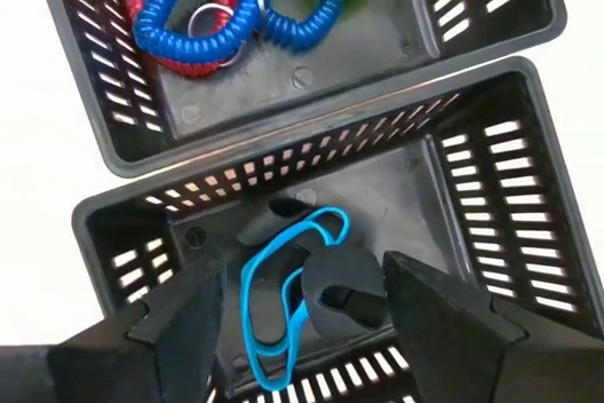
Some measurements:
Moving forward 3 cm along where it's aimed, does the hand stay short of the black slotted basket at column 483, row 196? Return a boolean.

True

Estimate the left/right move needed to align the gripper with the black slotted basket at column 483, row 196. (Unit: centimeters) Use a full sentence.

Lining my fingers up with the black slotted basket at column 483, row 196 takes a sideways move of 7.6 cm right.

